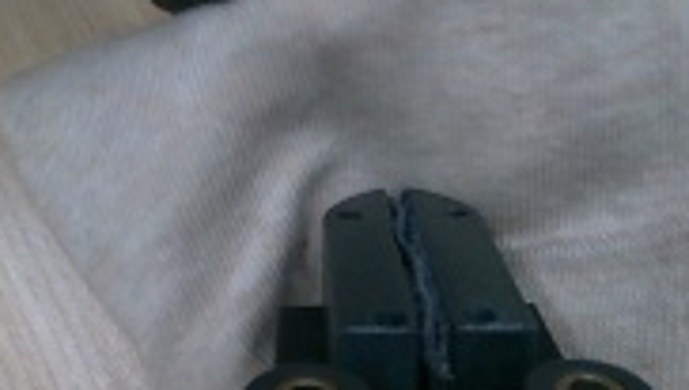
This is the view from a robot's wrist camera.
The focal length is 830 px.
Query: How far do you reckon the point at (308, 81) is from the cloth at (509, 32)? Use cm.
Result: About 2.1 cm.
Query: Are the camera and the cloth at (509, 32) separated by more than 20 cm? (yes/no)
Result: no
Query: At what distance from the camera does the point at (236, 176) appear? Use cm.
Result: It's about 8.9 cm away.
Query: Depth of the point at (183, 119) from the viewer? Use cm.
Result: Roughly 8.7 cm from the viewpoint.
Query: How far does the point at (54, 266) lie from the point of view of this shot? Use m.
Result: It's roughly 0.125 m from the lens.
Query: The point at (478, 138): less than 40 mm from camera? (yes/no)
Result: no
